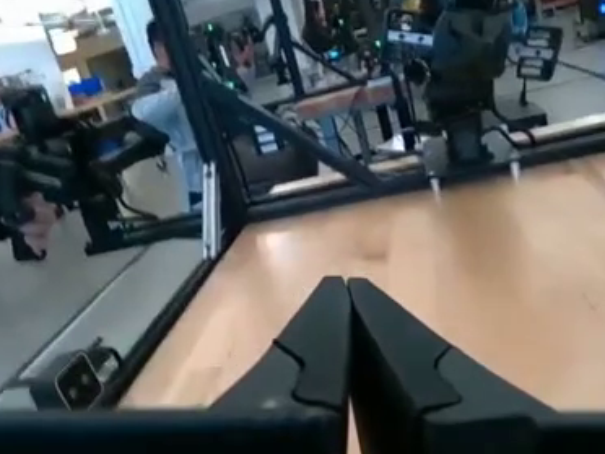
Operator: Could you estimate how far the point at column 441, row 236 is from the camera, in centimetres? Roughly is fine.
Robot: 60 cm
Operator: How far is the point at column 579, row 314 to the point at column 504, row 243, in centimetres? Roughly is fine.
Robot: 15 cm
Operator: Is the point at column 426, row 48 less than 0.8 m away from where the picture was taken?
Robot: yes
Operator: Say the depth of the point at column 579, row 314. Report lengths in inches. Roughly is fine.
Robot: 16 in
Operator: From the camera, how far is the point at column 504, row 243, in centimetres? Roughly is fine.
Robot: 54 cm
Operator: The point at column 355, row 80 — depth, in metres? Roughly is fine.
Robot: 2.06 m
